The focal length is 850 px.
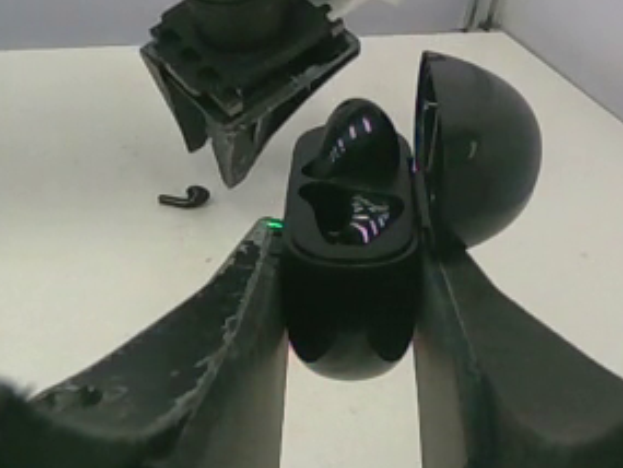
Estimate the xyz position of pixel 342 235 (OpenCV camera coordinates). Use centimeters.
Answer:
(0.5, 0.0, 12.9)

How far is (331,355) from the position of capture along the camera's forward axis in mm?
133

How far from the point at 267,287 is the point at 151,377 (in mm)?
31

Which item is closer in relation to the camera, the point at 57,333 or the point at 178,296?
the point at 57,333

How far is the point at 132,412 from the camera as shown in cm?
7.2

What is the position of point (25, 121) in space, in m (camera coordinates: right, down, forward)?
(-0.203, -0.081, 0.612)

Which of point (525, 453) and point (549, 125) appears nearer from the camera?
point (525, 453)

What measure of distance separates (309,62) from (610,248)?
264mm

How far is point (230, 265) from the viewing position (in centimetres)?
12.2

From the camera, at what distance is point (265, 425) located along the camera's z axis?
0.341 feet

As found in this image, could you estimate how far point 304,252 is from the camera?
126 millimetres

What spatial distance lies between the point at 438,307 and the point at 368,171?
0.033m

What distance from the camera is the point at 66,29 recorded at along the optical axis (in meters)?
0.795

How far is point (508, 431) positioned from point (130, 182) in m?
0.528

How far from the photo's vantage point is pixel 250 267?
0.119 meters

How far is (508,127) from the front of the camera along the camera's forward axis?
0.121 m

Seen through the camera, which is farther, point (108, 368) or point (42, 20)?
point (42, 20)

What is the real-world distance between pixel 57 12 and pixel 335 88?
0.272 metres

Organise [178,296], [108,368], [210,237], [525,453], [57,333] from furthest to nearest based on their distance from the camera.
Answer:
[210,237]
[178,296]
[57,333]
[108,368]
[525,453]

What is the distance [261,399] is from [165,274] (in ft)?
1.345

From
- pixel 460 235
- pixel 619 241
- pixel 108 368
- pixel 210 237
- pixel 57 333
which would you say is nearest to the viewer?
pixel 108 368

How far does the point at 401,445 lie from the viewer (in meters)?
0.430

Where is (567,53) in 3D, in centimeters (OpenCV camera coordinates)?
(26.4, -18.5, 85.0)
